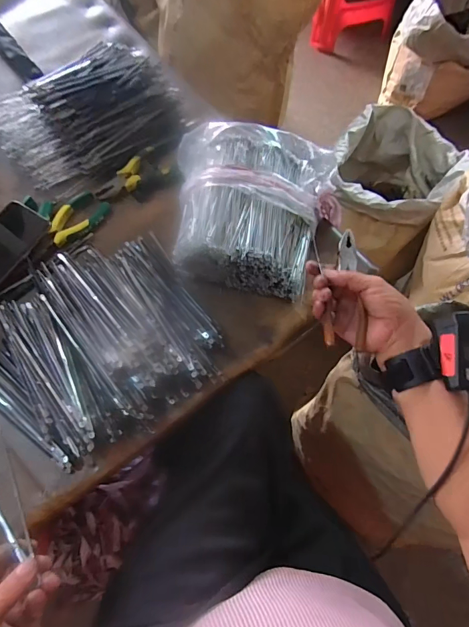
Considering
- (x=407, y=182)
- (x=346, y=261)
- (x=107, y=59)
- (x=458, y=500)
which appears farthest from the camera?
(x=407, y=182)

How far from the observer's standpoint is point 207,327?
1.600ft

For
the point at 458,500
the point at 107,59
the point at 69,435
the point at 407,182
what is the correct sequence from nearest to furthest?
the point at 458,500 < the point at 69,435 < the point at 107,59 < the point at 407,182

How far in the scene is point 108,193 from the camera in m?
0.59

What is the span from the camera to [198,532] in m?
0.39

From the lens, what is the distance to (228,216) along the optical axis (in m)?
0.48

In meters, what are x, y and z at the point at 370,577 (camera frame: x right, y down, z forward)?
(0.162, 0.315, 0.420)

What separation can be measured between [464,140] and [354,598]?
4.700 ft

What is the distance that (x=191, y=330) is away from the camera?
0.48 m

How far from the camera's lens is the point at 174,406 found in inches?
17.82

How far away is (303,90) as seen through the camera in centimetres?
162.5

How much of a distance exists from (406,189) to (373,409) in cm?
78.8

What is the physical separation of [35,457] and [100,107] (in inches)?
19.29

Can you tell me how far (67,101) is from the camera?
22.52 inches

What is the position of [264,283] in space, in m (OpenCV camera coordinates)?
(0.038, -0.035, 0.485)

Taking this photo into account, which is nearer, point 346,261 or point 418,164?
point 346,261

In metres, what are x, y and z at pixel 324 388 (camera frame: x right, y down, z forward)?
(0.162, 0.138, 0.670)

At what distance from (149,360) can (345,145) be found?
0.72m

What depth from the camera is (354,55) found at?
1.86m

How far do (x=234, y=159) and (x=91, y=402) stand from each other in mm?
344

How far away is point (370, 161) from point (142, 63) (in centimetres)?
68.5

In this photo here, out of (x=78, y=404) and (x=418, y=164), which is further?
(x=418, y=164)

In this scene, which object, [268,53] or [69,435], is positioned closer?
[69,435]
